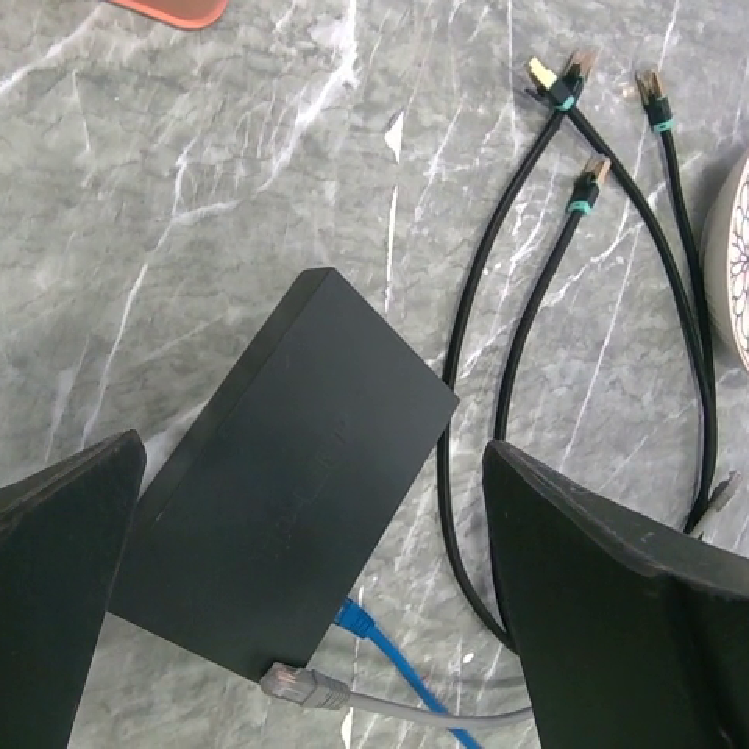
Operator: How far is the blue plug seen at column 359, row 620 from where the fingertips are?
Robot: Approximately 176 millimeters
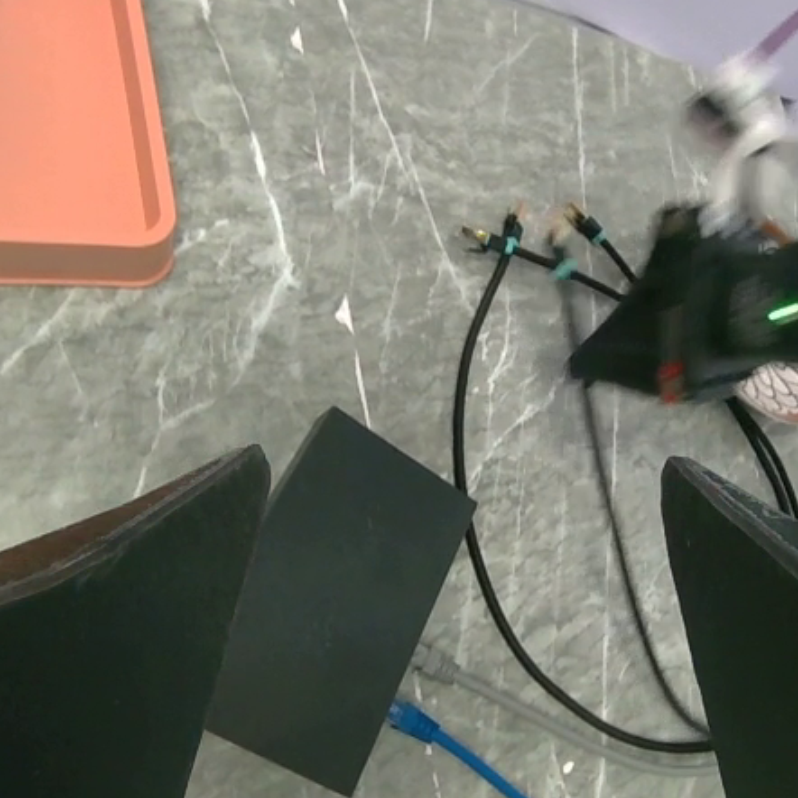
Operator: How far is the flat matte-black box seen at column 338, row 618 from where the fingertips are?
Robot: Approximately 222 millimeters
